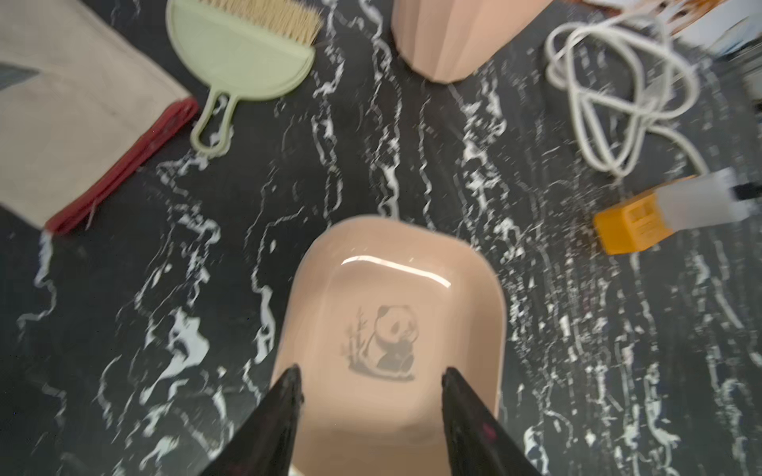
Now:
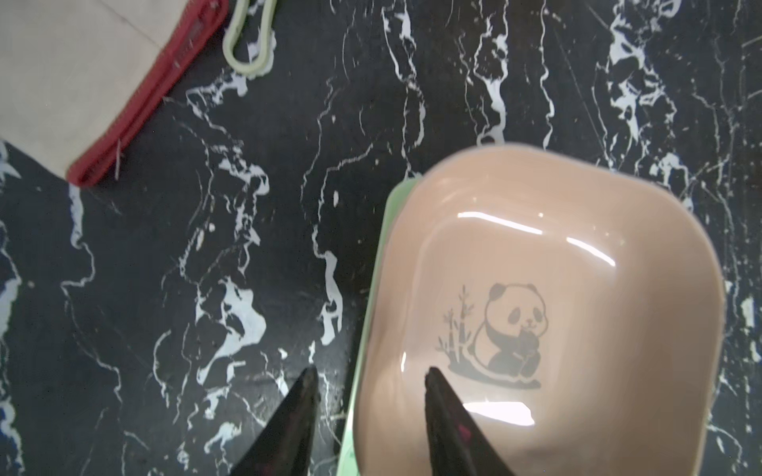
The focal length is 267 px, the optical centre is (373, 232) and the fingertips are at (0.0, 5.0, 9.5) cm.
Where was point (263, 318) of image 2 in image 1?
[206, 342]
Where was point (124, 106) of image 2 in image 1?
[103, 174]
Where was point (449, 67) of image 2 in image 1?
[358, 157]
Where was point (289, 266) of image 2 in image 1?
[232, 298]
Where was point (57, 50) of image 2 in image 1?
[52, 130]
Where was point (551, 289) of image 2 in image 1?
[419, 308]
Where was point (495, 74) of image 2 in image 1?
[390, 163]
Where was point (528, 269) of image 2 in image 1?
[403, 294]
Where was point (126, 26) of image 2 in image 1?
[114, 118]
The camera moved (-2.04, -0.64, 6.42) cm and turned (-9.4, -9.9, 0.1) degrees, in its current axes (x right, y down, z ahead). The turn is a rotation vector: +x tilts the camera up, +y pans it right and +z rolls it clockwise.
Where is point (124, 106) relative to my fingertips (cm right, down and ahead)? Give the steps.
Same point in image 1: (103, 174)
Lens distortion: small
With the camera's turn undone = (103, 174) rotated by (9.4, 9.9, -0.1) degrees = (174, 138)
Shift in x = 174 - 124 = 50 px
Pixels from centre = 174 - 373 = -199 px
Depth = (focal length × move right - pixels from centre × move ahead) / shift = (267 × (-2.04) - (-199) × 6.42) / 50 = (-544.68 - (-1277.58)) / 50 = 732.9 / 50 = 14.7 cm
Right of the camera ≈ -13.7 cm
Down from the camera ≈ -6.5 cm
From the fingertips = (right, down, depth) - fingertips = (-13.7, -6.5, 14.7) - (0.0, 5.0, 9.5) = (-13.7, -11.5, 5.2) cm
Between the fingers? no
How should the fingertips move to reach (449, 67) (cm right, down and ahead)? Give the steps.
Same point in image 1: (358, 157)
Lens distortion: small
With the camera's turn undone = (358, 157) rotated by (9.4, 9.9, -0.1) degrees = (405, 106)
Shift in x = 405 - 449 = -44 px
Pixels from centre = 405 - 373 = 32 px
Depth = (focal length × move right - pixels from centre × move ahead) / shift = (267 × (-2.04) - 32 × 6.42) / (-44) = (-544.68 - 205.44) / (-44) = -750.12 / (-44) = 17.0 cm
Right of the camera ≈ 4.9 cm
Down from the camera ≈ -9.9 cm
From the fingertips = (right, down, depth) - fingertips = (4.9, -9.9, 17.0) - (0.0, 5.0, 9.5) = (4.9, -14.9, 7.5) cm
Between the fingers? no
